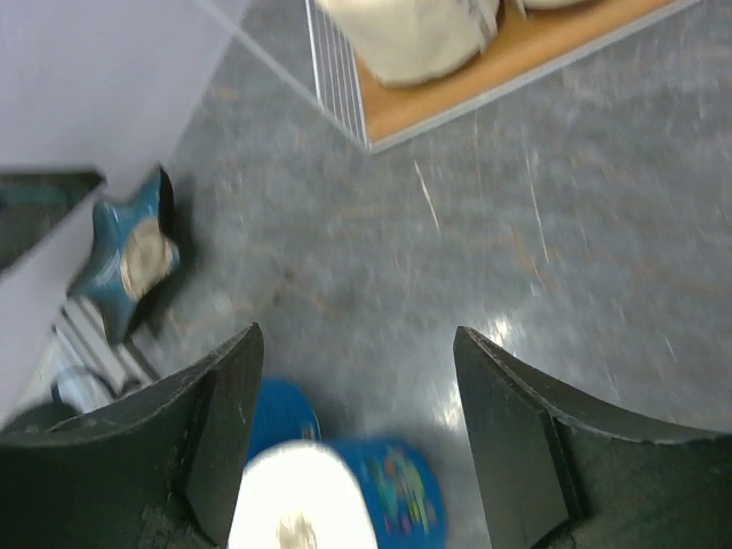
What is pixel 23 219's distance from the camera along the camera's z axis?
0.237 m

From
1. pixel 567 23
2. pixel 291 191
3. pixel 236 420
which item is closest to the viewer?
pixel 236 420

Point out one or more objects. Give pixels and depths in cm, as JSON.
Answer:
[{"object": "blue rolls", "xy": [400, 503], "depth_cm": 26.9}]

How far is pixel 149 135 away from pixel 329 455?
54.6 cm

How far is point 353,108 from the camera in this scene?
1.343 feet

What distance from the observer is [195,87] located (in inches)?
23.51

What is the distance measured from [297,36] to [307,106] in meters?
0.102

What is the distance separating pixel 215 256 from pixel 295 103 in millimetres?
191

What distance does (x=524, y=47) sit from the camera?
1.142ft

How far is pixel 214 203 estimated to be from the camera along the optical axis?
522 millimetres

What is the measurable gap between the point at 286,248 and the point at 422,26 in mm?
235

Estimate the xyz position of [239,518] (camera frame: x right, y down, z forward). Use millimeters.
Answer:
(-78, 153, 279)

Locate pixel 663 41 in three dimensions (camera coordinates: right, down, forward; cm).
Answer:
(20.9, -16.3, 30.8)

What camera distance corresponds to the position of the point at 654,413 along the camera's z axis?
26.7 cm

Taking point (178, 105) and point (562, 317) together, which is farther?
point (178, 105)

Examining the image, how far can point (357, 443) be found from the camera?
0.999 ft

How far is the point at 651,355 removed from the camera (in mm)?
274

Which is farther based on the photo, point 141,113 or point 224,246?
point 141,113
